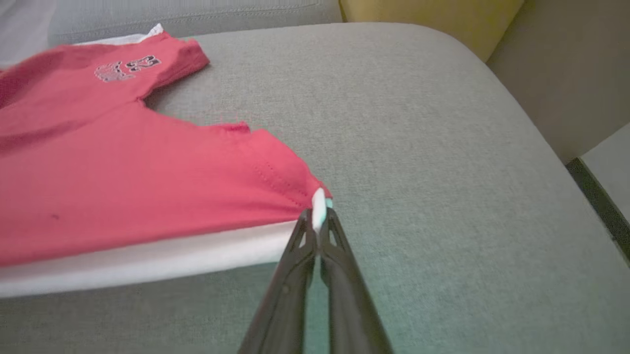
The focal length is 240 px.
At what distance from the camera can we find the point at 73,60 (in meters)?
0.247

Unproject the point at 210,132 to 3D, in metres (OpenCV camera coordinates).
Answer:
(-0.083, -0.050, 0.191)

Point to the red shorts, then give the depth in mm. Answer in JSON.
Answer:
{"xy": [147, 171], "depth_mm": 167}

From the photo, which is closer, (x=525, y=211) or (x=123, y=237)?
(x=123, y=237)

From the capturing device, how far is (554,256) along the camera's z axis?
169 mm

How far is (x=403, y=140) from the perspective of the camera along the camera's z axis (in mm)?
210

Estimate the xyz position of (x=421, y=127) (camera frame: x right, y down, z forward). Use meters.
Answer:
(0.096, -0.063, 0.219)

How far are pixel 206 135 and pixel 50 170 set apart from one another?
0.112 metres

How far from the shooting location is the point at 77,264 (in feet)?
0.450

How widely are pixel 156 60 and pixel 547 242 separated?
38.2cm

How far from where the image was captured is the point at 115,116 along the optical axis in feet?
0.644

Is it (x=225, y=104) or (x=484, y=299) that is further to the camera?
(x=225, y=104)

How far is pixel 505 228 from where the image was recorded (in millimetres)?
176

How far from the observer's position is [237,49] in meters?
0.277

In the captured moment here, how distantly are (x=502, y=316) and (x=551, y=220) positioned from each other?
3.74 inches

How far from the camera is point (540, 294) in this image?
15.7cm

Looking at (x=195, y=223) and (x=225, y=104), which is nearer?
(x=195, y=223)

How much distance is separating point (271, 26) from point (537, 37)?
1.611 ft
